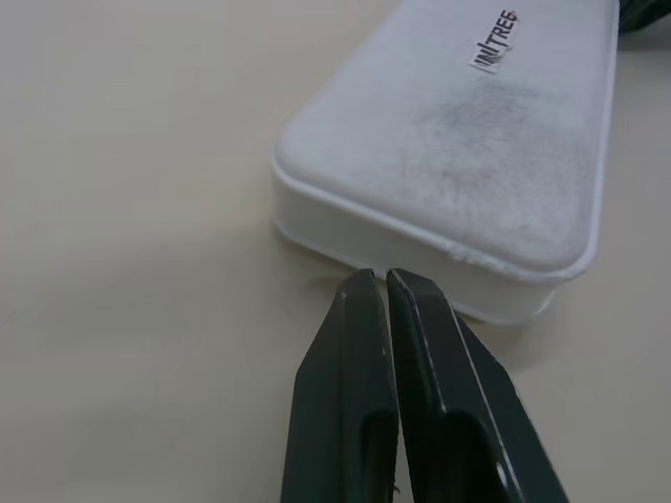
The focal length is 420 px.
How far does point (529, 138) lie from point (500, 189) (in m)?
0.023

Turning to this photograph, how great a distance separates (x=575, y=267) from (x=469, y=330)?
0.120 ft

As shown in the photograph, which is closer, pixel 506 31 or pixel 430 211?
pixel 430 211

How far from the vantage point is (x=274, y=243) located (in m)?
0.124

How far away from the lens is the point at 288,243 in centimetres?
12.4

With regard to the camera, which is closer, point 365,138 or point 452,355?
point 452,355

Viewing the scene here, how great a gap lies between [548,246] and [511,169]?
0.91 inches

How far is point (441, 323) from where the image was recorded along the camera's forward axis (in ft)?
0.228

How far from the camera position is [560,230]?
9.1 centimetres

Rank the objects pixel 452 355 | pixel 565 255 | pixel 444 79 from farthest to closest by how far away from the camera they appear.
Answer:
1. pixel 444 79
2. pixel 565 255
3. pixel 452 355

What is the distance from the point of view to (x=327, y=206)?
9.8 cm

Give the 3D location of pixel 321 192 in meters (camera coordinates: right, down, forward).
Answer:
(-0.003, -0.014, 0.097)

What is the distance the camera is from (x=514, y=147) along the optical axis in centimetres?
10.6

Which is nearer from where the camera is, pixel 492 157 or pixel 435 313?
pixel 435 313

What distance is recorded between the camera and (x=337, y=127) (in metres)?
0.106

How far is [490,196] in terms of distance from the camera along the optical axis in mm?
95

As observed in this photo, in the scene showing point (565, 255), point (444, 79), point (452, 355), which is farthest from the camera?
point (444, 79)

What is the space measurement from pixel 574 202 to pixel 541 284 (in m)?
0.023

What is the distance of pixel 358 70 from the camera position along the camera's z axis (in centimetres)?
12.3

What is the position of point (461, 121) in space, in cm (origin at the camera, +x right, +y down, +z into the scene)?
(3.4, -3.5, 11.0)

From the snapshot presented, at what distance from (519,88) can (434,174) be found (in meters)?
0.049

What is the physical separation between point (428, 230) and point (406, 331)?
0.098 ft

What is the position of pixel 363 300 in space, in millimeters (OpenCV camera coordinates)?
(5, 8, 75)
